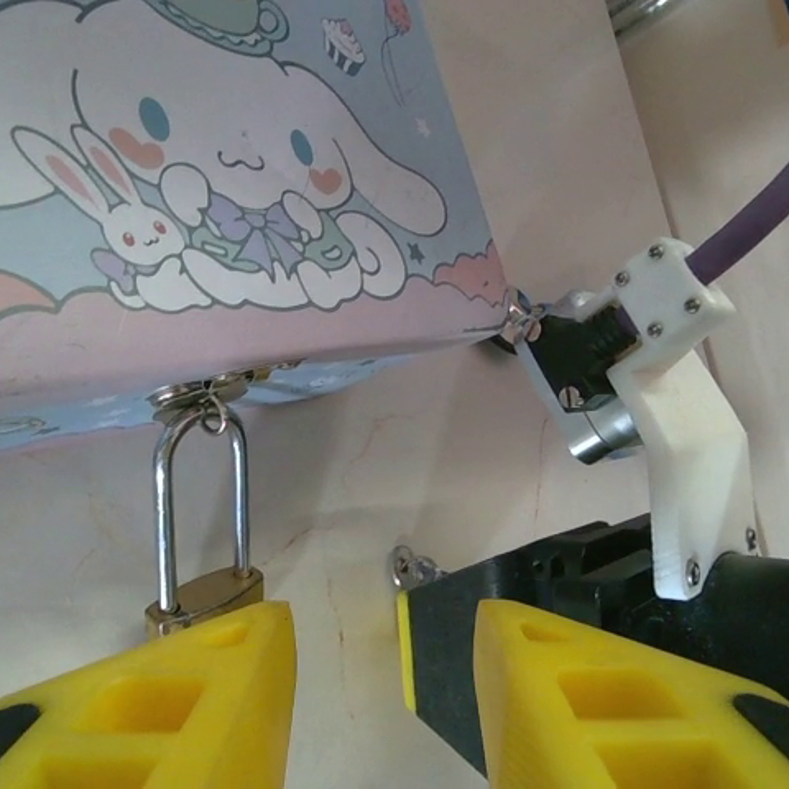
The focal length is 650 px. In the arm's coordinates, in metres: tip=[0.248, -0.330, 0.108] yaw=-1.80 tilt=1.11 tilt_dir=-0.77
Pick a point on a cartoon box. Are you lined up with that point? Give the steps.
Cartoon box: at (176, 214)
Where the gripper would land, going straight down: (297, 640)
Offset right in the image ≈ -0.033 m
Offset up in the image ≈ 0.066 m
Image right, in the arm's axes = (cos(yaw), sin(yaw)) = (cos(-1.80), sin(-1.80)) = (-0.227, -0.974)
Image up, in the arm's axes = (-sin(yaw), cos(yaw)) = (0.974, -0.227)
Move = offset right × image right + offset up × image up = -0.033 × (-0.227, -0.974) + 0.066 × (0.974, -0.227) = (0.072, 0.017) m
New position = tip + move = (0.248, -0.330) + (0.072, 0.017) = (0.320, -0.313) m
Distance to move = √(0.072² + 0.017²) = 0.074 m
Lined up (within 0.02 m)? 0.074 ≥ 0.02, so no
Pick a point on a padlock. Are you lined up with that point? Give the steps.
Padlock: at (201, 595)
Where the gripper would land, going straight down: (297, 640)
Offset right in the image ≈ 0.013 m, ignoring height (the point only appears left of the landing spot because of the viewpoint)
Offset up in the image ≈ 0.012 m
Image right, in the arm's axes = (cos(yaw), sin(yaw)) = (cos(-1.80), sin(-1.80)) = (-0.227, -0.974)
Image up, in the arm's axes = (-sin(yaw), cos(yaw)) = (0.974, -0.227)
Move = offset right × image right + offset up × image up = 0.013 × (-0.227, -0.974) + 0.012 × (0.974, -0.227) = (0.009, -0.015) m
New position = tip + move = (0.248, -0.330) + (0.009, -0.015) = (0.257, -0.345) m
Distance to move = √(0.009² + (-0.015)²) = 0.017 m
Lined up (within 0.02 m)? 0.017 < 0.02, so yes
